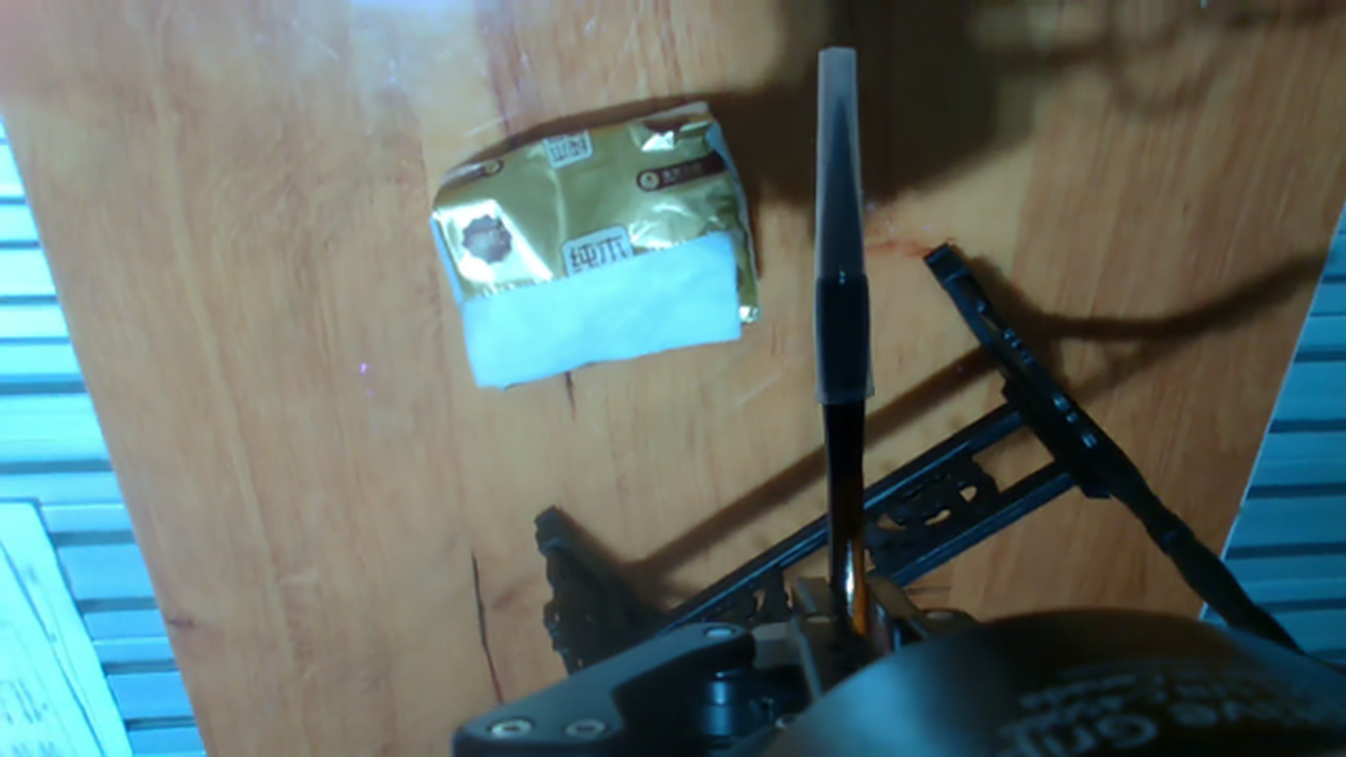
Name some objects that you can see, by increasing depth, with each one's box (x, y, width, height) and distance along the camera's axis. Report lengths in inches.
gold tissue pack: [431, 103, 328, 221]; 14.7 in
black metal bracket: [536, 246, 724, 427]; 16.1 in

